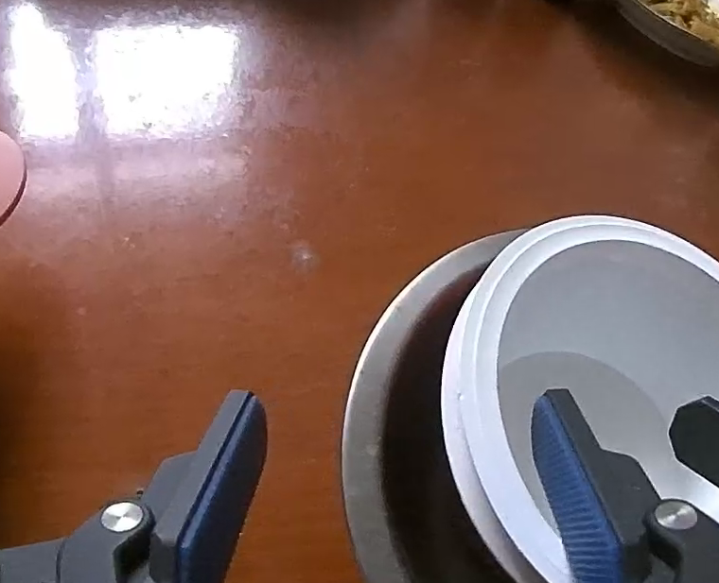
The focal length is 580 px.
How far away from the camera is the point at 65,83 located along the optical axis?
224 millimetres

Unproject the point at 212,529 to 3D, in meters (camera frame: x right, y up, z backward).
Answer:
(-0.023, -0.038, -0.084)

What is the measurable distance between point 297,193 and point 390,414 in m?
0.113

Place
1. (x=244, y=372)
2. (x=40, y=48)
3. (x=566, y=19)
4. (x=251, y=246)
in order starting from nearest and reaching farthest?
(x=244, y=372)
(x=251, y=246)
(x=40, y=48)
(x=566, y=19)

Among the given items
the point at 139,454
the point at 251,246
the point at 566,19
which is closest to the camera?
the point at 139,454

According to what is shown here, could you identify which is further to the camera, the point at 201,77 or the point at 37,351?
the point at 201,77

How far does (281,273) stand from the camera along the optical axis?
192 millimetres

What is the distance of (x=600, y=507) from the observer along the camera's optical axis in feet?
0.261

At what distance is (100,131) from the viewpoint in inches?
8.33

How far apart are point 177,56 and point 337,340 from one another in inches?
6.34

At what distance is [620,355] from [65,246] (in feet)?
0.607

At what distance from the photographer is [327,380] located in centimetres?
17.4

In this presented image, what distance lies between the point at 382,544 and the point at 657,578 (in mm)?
55

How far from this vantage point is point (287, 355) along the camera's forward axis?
0.577ft

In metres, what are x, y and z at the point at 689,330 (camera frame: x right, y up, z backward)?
(0.098, -0.013, -0.153)

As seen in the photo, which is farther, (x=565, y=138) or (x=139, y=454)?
(x=565, y=138)

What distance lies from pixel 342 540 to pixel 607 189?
0.199m

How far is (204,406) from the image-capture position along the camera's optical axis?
16.1 centimetres

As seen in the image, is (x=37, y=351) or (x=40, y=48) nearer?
(x=37, y=351)

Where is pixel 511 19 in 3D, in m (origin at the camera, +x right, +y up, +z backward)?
(0.096, 0.175, -0.335)

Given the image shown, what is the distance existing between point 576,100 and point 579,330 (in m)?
0.184

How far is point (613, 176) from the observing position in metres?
0.262

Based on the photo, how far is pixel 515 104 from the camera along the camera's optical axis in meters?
0.277
